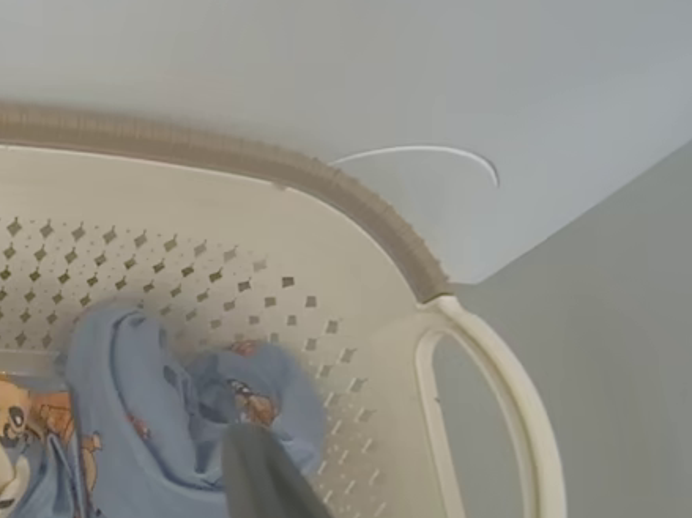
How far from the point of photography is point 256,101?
0.266 m

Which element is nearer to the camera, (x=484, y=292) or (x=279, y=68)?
(x=279, y=68)

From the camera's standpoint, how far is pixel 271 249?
0.297m

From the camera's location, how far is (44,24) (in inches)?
8.24

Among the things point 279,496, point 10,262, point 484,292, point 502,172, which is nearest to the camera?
point 279,496

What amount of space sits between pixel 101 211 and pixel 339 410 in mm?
116

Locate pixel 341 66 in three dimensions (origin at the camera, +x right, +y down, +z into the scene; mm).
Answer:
(-2, -61, 263)

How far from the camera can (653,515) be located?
46.9 cm

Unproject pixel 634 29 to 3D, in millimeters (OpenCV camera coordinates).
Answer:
(85, -70, 281)

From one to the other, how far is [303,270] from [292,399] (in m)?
0.049

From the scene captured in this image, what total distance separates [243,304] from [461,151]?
3.95 inches

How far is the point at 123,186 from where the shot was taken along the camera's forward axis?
263 mm

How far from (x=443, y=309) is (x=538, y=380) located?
8.59 inches

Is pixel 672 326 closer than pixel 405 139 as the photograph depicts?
No

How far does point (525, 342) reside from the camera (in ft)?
1.590

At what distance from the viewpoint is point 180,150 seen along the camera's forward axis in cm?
26.4

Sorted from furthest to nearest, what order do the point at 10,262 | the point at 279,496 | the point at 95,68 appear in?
the point at 10,262
the point at 95,68
the point at 279,496

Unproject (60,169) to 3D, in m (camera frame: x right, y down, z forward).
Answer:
(-0.092, -0.031, 0.247)

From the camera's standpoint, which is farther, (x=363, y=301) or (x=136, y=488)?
(x=363, y=301)

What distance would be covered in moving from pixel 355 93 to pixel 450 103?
0.117 ft

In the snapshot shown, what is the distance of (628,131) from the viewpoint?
1.110 feet

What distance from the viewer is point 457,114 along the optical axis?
303 mm

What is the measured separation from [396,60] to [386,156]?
5.7 centimetres
